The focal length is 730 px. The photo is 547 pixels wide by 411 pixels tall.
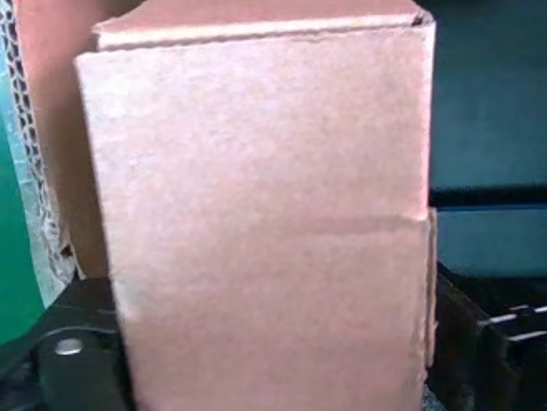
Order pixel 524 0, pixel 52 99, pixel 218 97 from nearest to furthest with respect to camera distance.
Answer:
pixel 218 97, pixel 52 99, pixel 524 0

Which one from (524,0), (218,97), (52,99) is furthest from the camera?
(524,0)

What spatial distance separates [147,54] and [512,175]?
333mm

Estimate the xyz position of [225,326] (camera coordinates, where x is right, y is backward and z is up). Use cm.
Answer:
(-0.9, -12.6, -2.1)

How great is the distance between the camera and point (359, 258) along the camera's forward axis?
0.122m

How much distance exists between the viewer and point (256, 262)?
122 mm

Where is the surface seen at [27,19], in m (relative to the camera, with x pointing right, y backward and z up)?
(-0.058, -0.169, 0.044)

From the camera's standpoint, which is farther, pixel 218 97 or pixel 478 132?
pixel 478 132

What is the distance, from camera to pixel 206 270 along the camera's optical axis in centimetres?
12.2

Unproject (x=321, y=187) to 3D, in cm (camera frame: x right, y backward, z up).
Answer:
(0.7, -11.7, 0.3)

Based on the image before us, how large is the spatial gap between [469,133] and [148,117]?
1.047 ft

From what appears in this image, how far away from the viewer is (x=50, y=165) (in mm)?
180

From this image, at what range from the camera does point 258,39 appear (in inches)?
4.29

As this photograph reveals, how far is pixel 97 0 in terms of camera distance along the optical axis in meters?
0.208

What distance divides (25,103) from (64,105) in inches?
0.58

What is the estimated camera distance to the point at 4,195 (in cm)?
112.3

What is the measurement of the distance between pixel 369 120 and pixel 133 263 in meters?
0.046

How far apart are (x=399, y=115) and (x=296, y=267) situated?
30 millimetres

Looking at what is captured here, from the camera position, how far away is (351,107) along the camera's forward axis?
11.3cm

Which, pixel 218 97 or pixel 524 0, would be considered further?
pixel 524 0

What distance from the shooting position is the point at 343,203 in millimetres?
119

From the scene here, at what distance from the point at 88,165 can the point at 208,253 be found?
0.286ft

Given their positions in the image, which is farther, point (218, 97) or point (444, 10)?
point (444, 10)
